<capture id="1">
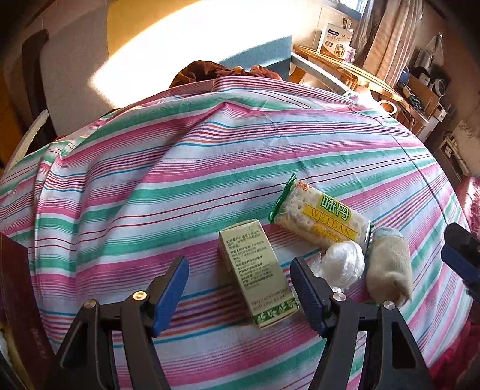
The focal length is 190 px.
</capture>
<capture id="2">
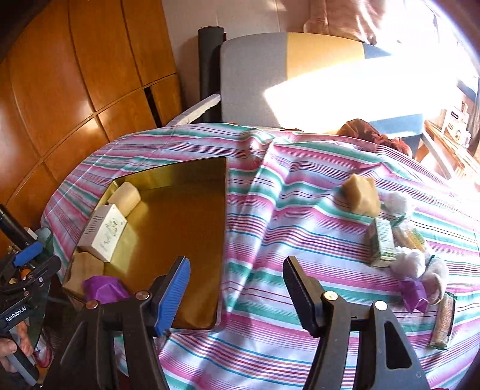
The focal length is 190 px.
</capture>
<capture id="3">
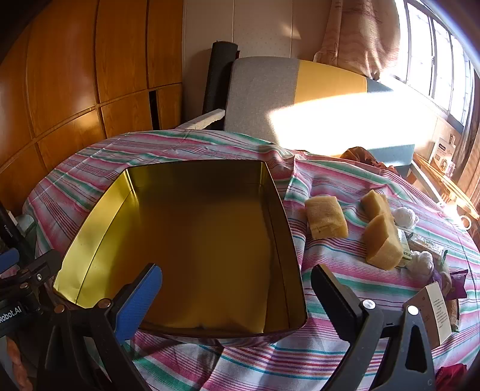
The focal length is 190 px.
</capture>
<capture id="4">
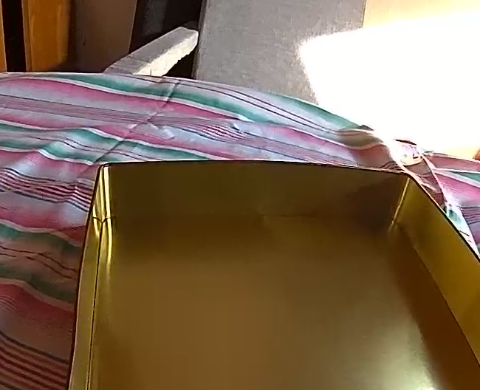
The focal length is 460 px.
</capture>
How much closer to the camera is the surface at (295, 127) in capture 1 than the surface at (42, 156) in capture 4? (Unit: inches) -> 7.8 inches
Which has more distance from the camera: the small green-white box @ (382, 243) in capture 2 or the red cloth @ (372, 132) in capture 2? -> The red cloth
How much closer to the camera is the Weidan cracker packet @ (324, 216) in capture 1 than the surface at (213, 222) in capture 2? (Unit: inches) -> 5.6 inches
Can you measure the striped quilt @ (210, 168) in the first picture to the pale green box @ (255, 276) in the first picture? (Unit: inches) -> Approximately 4.9 inches
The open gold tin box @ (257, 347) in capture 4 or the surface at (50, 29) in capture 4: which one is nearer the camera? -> The open gold tin box @ (257, 347) in capture 4
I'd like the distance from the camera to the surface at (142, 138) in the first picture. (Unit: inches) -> Approximately 7.8 inches
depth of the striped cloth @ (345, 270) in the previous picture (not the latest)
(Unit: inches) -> Approximately 8.4 inches
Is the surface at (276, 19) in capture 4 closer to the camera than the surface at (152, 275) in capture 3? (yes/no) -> No
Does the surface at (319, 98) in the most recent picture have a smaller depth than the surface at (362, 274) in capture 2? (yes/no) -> No
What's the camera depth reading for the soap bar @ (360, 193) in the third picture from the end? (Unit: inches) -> Approximately 9.9 inches
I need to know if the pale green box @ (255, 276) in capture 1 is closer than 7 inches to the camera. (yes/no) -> Yes
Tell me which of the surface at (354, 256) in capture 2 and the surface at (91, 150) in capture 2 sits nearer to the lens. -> The surface at (354, 256) in capture 2
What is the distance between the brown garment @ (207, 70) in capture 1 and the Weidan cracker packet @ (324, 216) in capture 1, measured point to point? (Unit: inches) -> Approximately 17.9 inches
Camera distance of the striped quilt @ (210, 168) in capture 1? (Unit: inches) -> Approximately 7.5 inches
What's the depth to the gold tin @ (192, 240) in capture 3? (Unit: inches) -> Approximately 10.0 inches
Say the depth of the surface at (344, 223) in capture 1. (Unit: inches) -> Approximately 6.0 inches
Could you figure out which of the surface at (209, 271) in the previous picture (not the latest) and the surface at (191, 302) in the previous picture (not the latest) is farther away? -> The surface at (209, 271) in the previous picture (not the latest)
